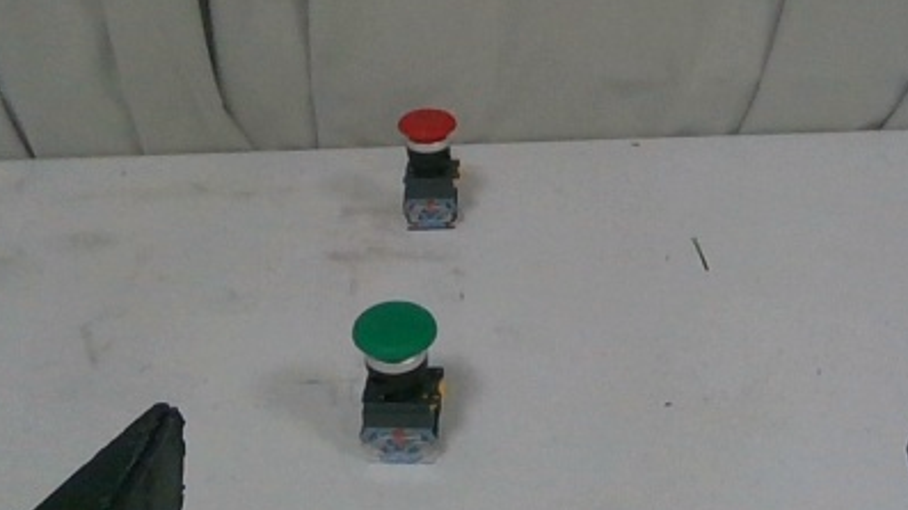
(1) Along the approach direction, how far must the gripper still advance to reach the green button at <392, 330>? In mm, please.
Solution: roughly 256 millimetres
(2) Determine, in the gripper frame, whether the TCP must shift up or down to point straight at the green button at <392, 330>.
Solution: down
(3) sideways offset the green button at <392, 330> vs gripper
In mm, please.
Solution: left: 34 millimetres
